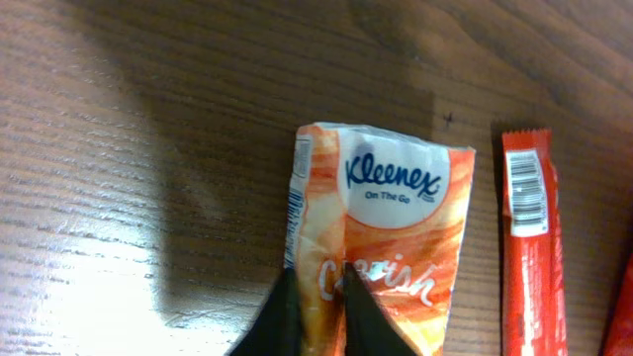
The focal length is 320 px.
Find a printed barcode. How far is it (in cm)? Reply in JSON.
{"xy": [526, 184], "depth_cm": 12.1}
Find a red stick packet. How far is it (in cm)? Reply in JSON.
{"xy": [535, 332], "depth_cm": 12.7}
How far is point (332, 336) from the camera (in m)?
0.085
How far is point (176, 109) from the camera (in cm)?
9.6
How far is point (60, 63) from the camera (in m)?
0.087
